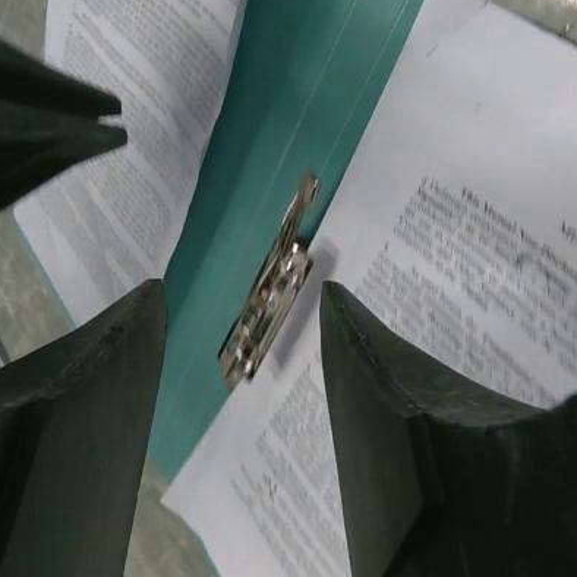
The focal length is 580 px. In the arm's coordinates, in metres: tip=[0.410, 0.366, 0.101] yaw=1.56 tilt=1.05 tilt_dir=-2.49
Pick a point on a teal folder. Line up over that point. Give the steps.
Teal folder: pixel (333, 12)
Spot straight below the gripper: (418, 256)
Offset right in the picture ≈ -0.039 m
Offset up in the picture ≈ 0.090 m
Picture right, in the arm's axes = (cos(yaw), sin(yaw)) = (cos(1.56), sin(1.56)) = (0.011, 1.000)
Picture up, in the arm's axes = (-sin(yaw), cos(yaw)) = (-1.000, 0.011)
Move = offset right × picture right + offset up × picture up = -0.039 × (0.011, 1.000) + 0.090 × (-1.000, 0.011) = (-0.090, -0.038) m
Target = tip + move = (0.410, 0.366) + (-0.090, -0.038) = (0.320, 0.328) m
Distance to move = √((-0.090)² + (-0.038)²) = 0.098 m
Lined up before moving (within 0.02 m)? 0.098 ≥ 0.02, so no
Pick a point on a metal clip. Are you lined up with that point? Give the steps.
Metal clip: pixel (287, 265)
Spot straight below the gripper: (418, 256)
Offset right in the picture ≈ -0.058 m
Offset up in the picture ≈ -0.011 m
Picture right, in the arm's axes = (cos(yaw), sin(yaw)) = (cos(1.56), sin(1.56)) = (0.011, 1.000)
Picture up, in the arm's axes = (-sin(yaw), cos(yaw)) = (-1.000, 0.011)
Move = offset right × picture right + offset up × picture up = -0.058 × (0.011, 1.000) + (-0.011) × (-1.000, 0.011) = (0.010, -0.058) m
Target = tip + move = (0.410, 0.366) + (0.010, -0.058) = (0.420, 0.308) m
Distance to move = √(0.010² + (-0.058)²) = 0.059 m
Lined up (within 0.02 m)? 0.059 ≥ 0.02, so no
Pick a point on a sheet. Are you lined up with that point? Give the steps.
Sheet: pixel (522, 214)
Spot straight below the gripper: (418, 256)
Offset right in the picture ≈ 0.035 m
Offset up in the picture ≈ 0.018 m
Picture right, in the arm's axes = (cos(yaw), sin(yaw)) = (cos(1.56), sin(1.56)) = (0.011, 1.000)
Picture up, in the arm's axes = (-sin(yaw), cos(yaw)) = (-1.000, 0.011)
Move = offset right × picture right + offset up × picture up = 0.035 × (0.011, 1.000) + 0.018 × (-1.000, 0.011) = (-0.018, 0.035) m
Target = tip + move = (0.410, 0.366) + (-0.018, 0.035) = (0.392, 0.401) m
Distance to move = √((-0.018)² + 0.035²) = 0.039 m
Lined up (within 0.02 m)? 0.039 ≥ 0.02, so no
